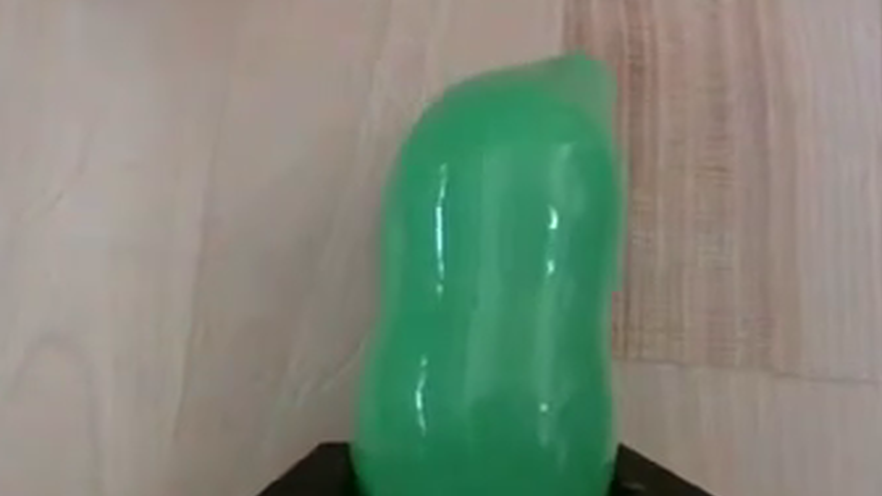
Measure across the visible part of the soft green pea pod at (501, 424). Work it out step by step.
Real span ≈ 2.5 cm
Edge pixels: (358, 422), (610, 427)
Span in pixels = √((610 − 358)² + (427 − 422)²) = 252 px
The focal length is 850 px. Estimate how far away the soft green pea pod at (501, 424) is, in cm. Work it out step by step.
Depth = focal length × real span ÷ span in pixels = 850 × 2.5 ÷ 252 = 8.4 cm
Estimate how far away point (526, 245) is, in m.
0.083
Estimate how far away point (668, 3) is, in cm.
11.5
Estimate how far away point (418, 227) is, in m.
0.088
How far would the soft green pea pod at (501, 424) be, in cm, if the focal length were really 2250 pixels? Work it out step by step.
Depth = focal length × real span ÷ span in pixels = 2250 × 2.5 ÷ 252 = 22.3 cm
